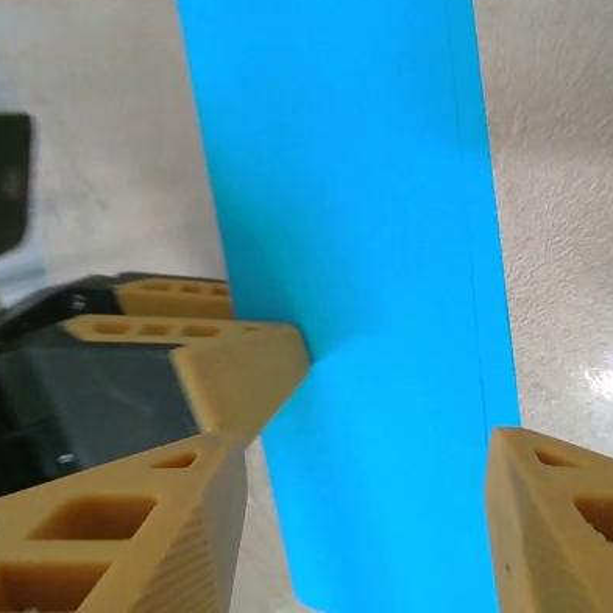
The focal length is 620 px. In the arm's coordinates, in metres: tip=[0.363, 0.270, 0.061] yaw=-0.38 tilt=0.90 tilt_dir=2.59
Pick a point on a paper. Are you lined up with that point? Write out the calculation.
Paper: pixel (333, 55)
Going straight down, the gripper lands at: (560, 353)
Offset right in the image ~ -0.064 m
Offset up in the image ~ 0.055 m
Image right, in the arm's axes = (cos(yaw), sin(yaw)) = (cos(-0.38), sin(-0.38)) = (0.929, -0.371)
Image up, in the arm's axes = (-sin(yaw), cos(yaw)) = (0.371, 0.929)
Move = offset right * image right + offset up * image up = -0.064 * (0.929, -0.371) + 0.055 * (0.371, 0.929) = (-0.039, 0.075) m
Goal = tip + move = (0.363, 0.270) + (-0.039, 0.075) = (0.324, 0.345) m
Distance to move = sqrt((-0.039)**2 + 0.075**2) = 0.085 m
Lined up (within 0.02 m)? 0.085 >= 0.02, so no
